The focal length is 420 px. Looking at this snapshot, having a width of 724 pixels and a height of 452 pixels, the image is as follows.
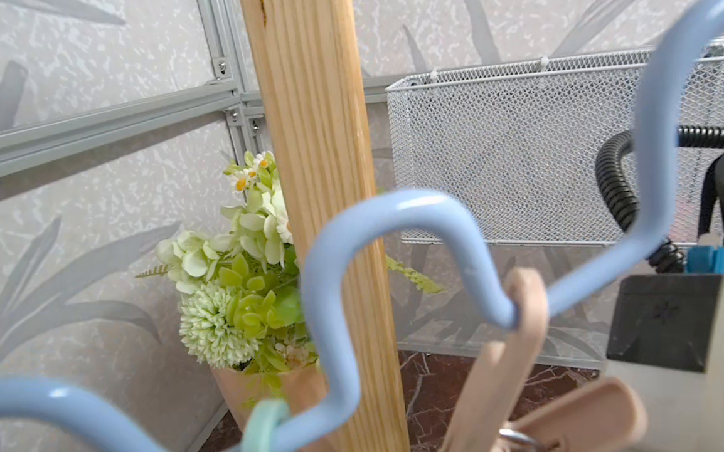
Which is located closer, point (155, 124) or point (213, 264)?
point (213, 264)

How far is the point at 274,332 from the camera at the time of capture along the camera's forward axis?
330mm

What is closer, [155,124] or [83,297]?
[83,297]

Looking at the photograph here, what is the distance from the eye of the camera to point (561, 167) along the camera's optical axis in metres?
0.54

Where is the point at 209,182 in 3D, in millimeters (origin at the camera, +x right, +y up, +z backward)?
(-219, 58, -624)

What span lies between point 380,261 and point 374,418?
10.3 cm

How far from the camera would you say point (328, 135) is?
20.0 centimetres

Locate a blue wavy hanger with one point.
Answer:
[396,212]

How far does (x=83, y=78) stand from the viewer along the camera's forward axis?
1.488 feet

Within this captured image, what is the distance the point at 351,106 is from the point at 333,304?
0.13 metres

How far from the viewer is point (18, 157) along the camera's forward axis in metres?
0.36

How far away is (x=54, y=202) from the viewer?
42.3cm

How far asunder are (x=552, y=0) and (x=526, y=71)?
0.08m

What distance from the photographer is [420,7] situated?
54.3 centimetres

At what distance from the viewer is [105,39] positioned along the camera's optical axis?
0.48m

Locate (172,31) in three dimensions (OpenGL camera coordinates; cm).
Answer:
(-24.1, 23.2, -56.1)

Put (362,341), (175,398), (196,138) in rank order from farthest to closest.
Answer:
(196,138) > (175,398) > (362,341)

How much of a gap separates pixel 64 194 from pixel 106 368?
181 millimetres
